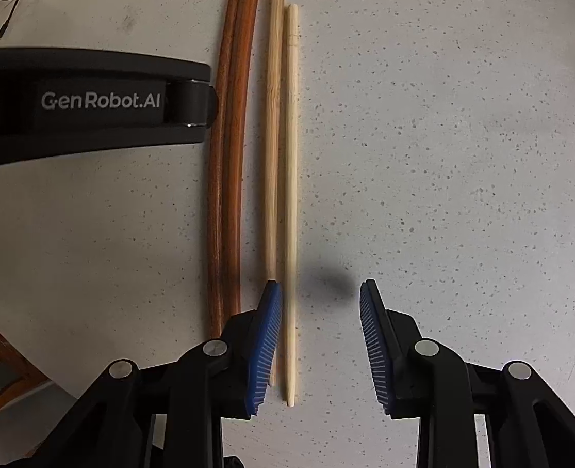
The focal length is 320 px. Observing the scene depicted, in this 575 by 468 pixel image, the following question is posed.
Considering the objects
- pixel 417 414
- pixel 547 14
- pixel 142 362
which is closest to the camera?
pixel 417 414

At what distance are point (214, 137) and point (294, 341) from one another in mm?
113

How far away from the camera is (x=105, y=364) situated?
0.652 ft

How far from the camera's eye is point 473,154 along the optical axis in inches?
5.04

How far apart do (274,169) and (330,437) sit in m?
0.155

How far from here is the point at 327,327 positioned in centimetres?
15.3

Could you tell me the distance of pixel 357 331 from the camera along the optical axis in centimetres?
15.0

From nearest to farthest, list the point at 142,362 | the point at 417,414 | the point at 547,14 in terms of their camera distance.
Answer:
the point at 417,414 < the point at 547,14 < the point at 142,362

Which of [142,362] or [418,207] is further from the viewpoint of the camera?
[142,362]

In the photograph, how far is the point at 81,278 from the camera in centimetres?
19.5

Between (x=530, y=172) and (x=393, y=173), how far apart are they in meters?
0.073

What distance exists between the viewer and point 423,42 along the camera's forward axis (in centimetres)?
12.8

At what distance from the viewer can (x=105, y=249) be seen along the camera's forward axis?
0.610ft

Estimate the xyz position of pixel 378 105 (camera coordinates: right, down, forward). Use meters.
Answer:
(0.043, -0.061, 0.137)

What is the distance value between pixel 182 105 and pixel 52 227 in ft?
0.643

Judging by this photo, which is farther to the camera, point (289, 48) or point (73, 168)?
point (73, 168)

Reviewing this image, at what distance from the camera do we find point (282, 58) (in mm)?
145

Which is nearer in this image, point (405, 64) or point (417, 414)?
point (417, 414)

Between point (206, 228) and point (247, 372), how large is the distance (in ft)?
0.337

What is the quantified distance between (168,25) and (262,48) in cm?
7.5

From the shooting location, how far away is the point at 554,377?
0.401 ft

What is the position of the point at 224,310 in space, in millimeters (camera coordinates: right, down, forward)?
(-34, 41, 164)

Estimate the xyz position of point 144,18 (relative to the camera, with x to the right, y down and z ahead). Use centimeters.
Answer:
(-10.5, -14.6, 16.7)
